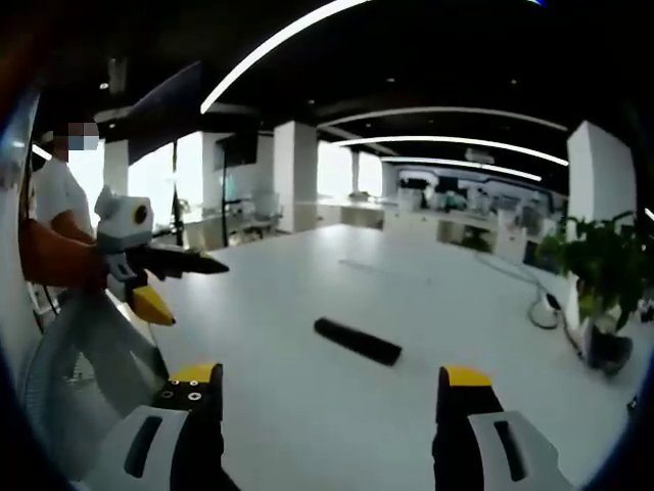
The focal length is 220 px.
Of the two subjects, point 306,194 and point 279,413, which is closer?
point 279,413

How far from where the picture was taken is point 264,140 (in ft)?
11.946

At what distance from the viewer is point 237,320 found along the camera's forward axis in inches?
14.65

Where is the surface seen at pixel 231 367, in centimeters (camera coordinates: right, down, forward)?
(-13.7, 14.9, 26.0)

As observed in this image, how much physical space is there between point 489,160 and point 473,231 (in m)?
2.452

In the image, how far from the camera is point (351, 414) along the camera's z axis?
202 mm

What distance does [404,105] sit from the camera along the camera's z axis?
2.772 meters

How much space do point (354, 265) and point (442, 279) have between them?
10.89 inches

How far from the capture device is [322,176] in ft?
14.659

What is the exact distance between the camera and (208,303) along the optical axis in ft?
1.375

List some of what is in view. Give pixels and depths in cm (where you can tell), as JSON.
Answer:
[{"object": "plant", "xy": [599, 276]}, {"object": "table", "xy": [307, 276], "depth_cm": 57.9}, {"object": "remote", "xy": [358, 341], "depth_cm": 31.9}]

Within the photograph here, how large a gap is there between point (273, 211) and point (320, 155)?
1.859m

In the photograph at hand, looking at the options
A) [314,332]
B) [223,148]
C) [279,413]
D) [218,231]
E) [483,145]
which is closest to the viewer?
[279,413]

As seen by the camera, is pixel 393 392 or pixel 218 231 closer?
pixel 393 392

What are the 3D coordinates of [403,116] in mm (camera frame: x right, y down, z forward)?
(1439, -2821, 3302)

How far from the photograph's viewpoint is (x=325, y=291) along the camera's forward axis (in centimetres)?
50.0

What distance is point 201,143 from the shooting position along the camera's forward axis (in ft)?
9.147

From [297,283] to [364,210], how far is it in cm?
307.6
